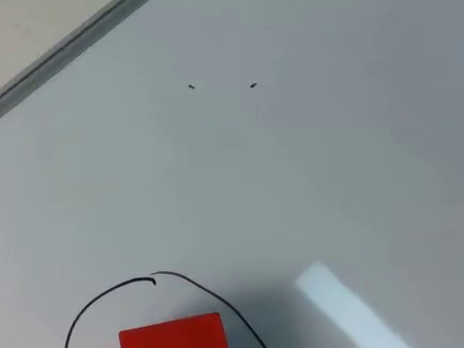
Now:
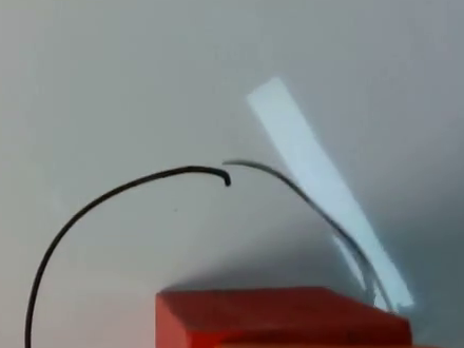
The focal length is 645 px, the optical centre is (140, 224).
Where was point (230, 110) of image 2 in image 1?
[151, 248]
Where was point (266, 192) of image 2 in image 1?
[177, 284]
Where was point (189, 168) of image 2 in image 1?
[135, 279]
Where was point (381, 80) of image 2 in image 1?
[226, 221]
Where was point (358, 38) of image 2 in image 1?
[209, 203]
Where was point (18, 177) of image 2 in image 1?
[51, 298]
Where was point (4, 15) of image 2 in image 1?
[38, 225]
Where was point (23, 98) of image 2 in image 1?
[50, 260]
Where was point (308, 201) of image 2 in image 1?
[200, 286]
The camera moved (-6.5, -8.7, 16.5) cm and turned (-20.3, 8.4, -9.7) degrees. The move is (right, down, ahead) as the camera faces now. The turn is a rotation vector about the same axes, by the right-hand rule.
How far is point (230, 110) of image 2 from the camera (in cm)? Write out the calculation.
Same point in image 1: (151, 248)
Lens distortion: small
Without the rotation = (151, 248) rotated by (20.3, -8.4, 9.7) degrees = (69, 5)
Parallax in x = 69 - 230 = -161 px
Pixels from centre = 69 - 140 = -71 px
Depth = (focal length * move right - pixels from centre * move ahead) / parallax = (645 * (-6.5) - (-71) * 16.5) / (-161) = (-4192.5 - (-1171.5)) / (-161) = -3021 / (-161) = 18.8 cm
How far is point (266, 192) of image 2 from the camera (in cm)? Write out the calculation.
Same point in image 1: (177, 284)
Lens distortion: small
Without the rotation = (177, 284) rotated by (20.3, -8.4, 9.7) degrees = (90, 49)
Parallax in x = 90 - 266 = -176 px
Pixels from centre = 90 - 140 = -50 px
Depth = (focal length * move right - pixels from centre * move ahead) / parallax = (645 * (-6.5) - (-50) * 16.5) / (-176) = (-4192.5 - (-825)) / (-176) = -3367.5 / (-176) = 19.1 cm
